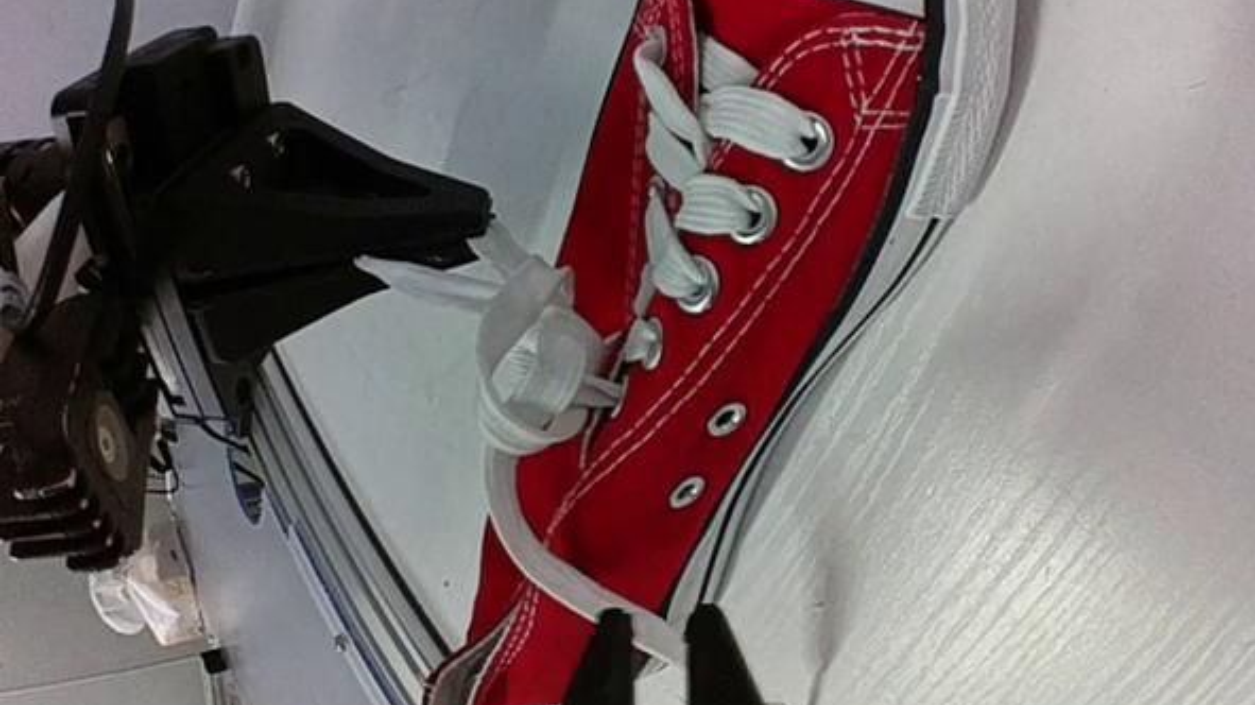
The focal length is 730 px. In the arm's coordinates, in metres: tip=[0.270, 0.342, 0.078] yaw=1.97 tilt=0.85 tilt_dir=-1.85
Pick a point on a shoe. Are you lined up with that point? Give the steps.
Shoe: at (799, 117)
Going straight down, the gripper lands at: (679, 629)
Offset right in the image ≈ 0.001 m
Offset up in the image ≈ 0.075 m
Image right, in the arm's axes = (cos(yaw), sin(yaw)) = (cos(1.97), sin(1.97)) = (-0.389, 0.921)
Image up, in the arm's axes = (-sin(yaw), cos(yaw)) = (-0.921, -0.389)
Move = offset right × image right + offset up × image up = 0.001 × (-0.389, 0.921) + 0.075 × (-0.921, -0.389) = (-0.069, -0.028) m
Goal = tip + move = (0.270, 0.342) + (-0.069, -0.028) = (0.201, 0.314) m
Length of the move = √((-0.069)² + (-0.028)²) = 0.074 m
Lined up (within 0.02 m)? 0.074 ≥ 0.02, so no
